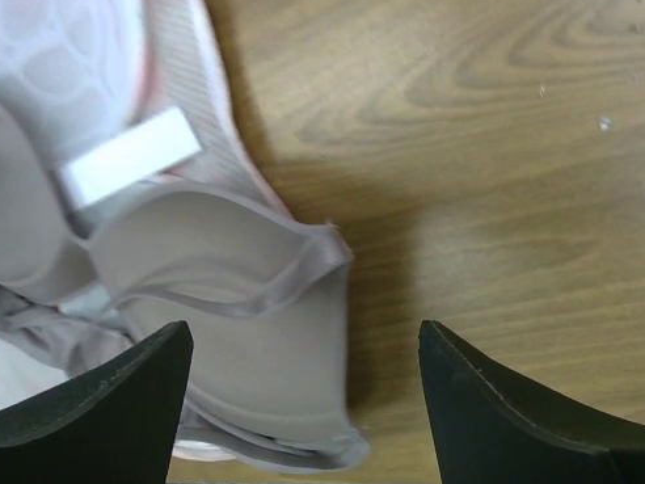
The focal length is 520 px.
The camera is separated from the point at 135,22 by 8.9 inches.
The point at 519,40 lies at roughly 7.3 inches from the camera.
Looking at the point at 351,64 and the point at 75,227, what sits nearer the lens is the point at 351,64.
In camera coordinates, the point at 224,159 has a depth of 9.2 inches.
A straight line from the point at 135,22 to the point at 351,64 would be 3.8 inches long.
